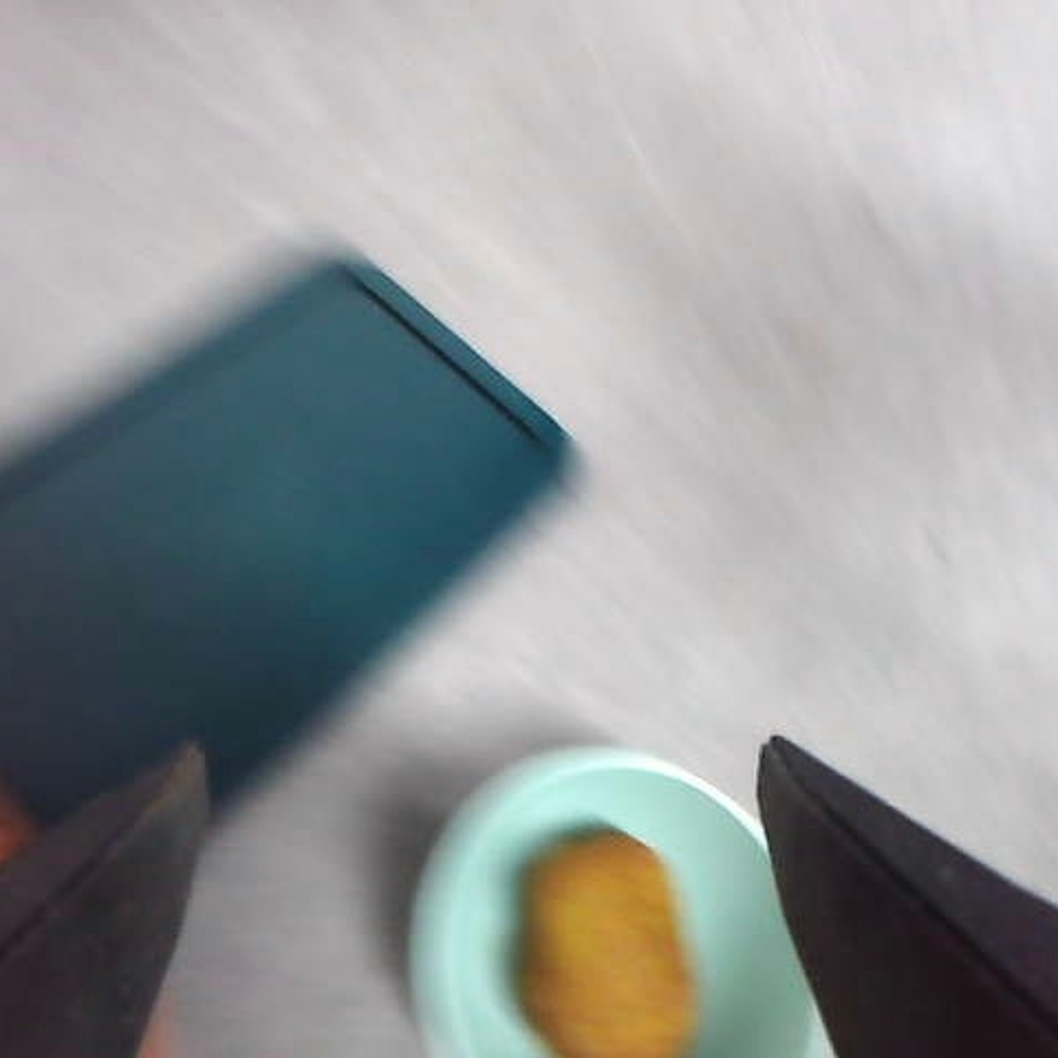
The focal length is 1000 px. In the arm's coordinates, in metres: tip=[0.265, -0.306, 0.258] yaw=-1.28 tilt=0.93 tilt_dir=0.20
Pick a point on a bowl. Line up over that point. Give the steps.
Bowl: pixel (750, 990)
Going straight down, the gripper lands at: (400, 1018)
Error right in the image ≈ 0.108 m
Error up in the image ≈ 0.005 m
Image right, in the arm's axes = (cos(yaw), sin(yaw)) = (cos(-1.28), sin(-1.28)) = (0.287, -0.958)
Image up, in the arm's axes = (-sin(yaw), cos(yaw)) = (0.958, 0.287)
Move = error right * image right + error up * image up = 0.108 * (0.287, -0.958) + 0.005 * (0.958, 0.287) = (0.036, -0.102) m
Target = tip + move = (0.265, -0.306) + (0.036, -0.102) = (0.301, -0.408) m
Distance to move = sqrt(0.036^2 + (-0.102)^2) = 0.108 m
Lined up already (within 0.02 m)? 0.108 >= 0.02, so no
